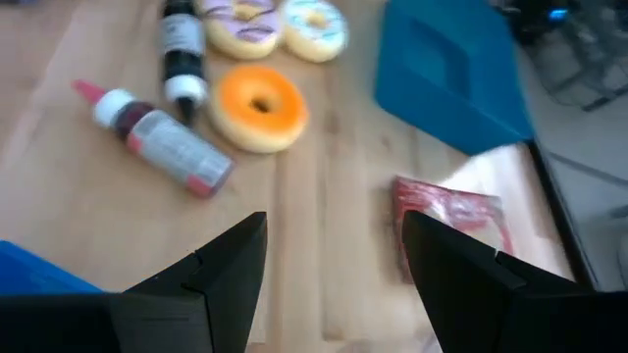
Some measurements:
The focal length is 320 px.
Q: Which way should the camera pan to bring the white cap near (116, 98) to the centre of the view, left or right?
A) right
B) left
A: B)
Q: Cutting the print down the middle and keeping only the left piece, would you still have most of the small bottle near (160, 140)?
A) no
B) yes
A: B)
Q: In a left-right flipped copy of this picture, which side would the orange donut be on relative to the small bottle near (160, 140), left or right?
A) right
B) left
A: B)
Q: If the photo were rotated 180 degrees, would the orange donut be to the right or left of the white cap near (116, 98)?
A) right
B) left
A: B)
